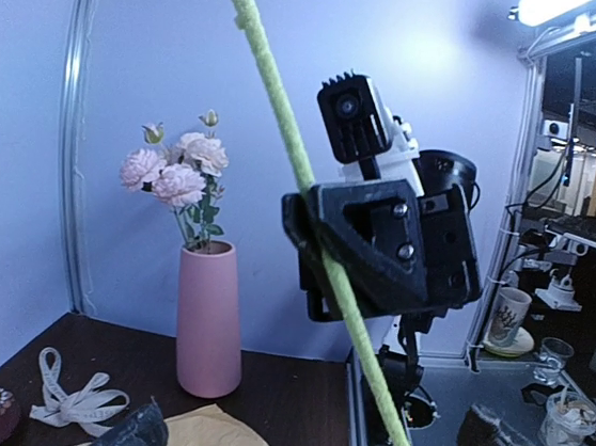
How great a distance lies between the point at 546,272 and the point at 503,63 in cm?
86.1

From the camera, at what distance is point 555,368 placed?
0.643m

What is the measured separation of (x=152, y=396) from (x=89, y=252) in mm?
432

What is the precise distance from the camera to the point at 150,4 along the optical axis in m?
0.653

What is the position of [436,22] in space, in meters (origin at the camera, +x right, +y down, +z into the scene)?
(0.273, -0.407, 0.613)

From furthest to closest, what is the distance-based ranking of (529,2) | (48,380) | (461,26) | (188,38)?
(188,38)
(461,26)
(48,380)
(529,2)

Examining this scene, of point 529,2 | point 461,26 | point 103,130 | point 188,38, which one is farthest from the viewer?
point 103,130

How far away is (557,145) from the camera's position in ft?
1.991

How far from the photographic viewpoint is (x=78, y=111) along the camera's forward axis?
718 mm

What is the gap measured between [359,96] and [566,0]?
48.4 cm

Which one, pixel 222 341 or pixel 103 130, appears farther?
pixel 103 130

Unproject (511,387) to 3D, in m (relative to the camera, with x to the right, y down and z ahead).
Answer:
(0.476, 0.363, 0.645)

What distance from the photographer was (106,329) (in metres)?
0.736

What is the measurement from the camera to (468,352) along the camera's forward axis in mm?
754

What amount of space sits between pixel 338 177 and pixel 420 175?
1.497 ft

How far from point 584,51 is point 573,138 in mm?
160

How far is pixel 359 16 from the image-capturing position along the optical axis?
0.626 metres

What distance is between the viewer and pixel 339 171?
701 millimetres

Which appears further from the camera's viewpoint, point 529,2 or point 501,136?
point 501,136

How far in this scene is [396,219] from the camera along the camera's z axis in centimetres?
16.7

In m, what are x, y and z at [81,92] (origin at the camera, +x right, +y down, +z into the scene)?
(-0.508, -0.314, 0.708)

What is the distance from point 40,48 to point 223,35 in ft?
1.332

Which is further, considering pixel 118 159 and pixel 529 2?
pixel 118 159
